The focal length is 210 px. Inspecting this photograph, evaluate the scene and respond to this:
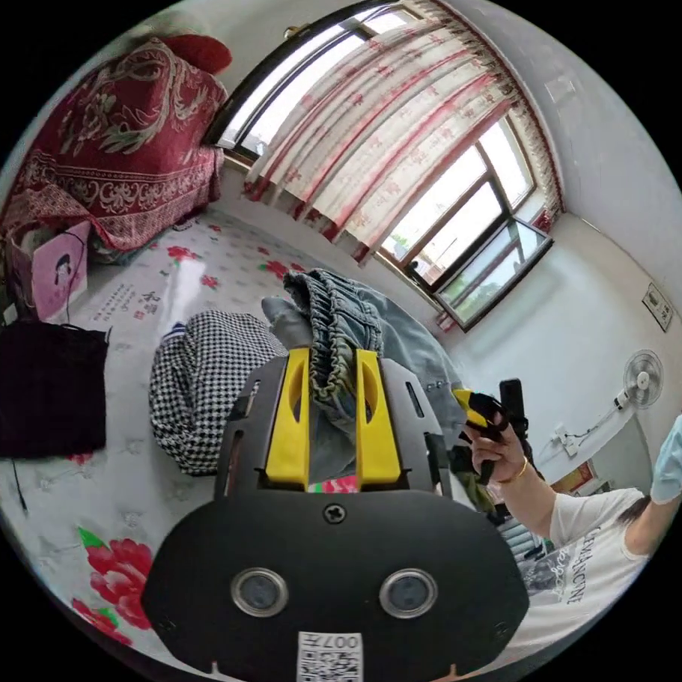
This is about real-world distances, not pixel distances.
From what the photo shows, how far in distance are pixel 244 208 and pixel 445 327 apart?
234.4 cm

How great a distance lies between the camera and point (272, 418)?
7.6 cm

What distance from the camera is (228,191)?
968 mm

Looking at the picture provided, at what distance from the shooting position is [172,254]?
2.000 ft

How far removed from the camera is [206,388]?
0.260 m

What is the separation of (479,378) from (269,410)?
2.517 m

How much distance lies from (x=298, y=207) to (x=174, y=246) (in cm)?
80.2

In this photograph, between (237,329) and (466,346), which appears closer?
(237,329)

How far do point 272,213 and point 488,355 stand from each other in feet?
7.982

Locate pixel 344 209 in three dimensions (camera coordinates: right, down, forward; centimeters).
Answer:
(2.7, -88.8, 126.3)

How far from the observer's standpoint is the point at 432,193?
59.70 inches

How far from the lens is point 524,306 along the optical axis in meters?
1.764

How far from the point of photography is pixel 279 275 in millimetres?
1051

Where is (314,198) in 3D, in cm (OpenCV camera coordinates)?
(-16.5, -89.1, 113.4)

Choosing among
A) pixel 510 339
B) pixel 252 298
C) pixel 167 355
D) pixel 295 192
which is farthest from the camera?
pixel 510 339

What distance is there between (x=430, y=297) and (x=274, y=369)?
2.425m

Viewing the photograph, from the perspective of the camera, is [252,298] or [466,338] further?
[466,338]

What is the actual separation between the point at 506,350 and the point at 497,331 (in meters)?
0.245

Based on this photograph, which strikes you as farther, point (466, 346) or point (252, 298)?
point (466, 346)

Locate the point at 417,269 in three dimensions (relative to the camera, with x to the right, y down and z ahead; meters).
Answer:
(0.823, -0.780, 2.117)

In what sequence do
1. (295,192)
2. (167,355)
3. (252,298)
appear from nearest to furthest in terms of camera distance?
(167,355)
(252,298)
(295,192)

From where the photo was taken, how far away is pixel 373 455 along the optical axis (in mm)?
66

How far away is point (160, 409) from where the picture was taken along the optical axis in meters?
0.228
